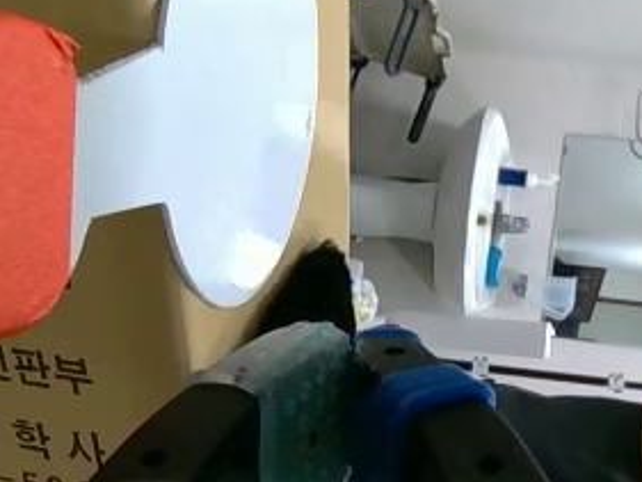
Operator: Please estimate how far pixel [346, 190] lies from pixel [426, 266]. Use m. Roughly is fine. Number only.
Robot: 2.28
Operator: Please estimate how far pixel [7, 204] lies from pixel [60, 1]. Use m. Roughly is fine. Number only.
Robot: 0.04
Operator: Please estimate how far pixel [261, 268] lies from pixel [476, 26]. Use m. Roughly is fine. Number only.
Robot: 2.50
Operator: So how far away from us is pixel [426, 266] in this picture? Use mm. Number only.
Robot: 2493
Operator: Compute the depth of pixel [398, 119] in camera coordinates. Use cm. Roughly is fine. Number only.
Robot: 263
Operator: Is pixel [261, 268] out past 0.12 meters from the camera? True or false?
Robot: true
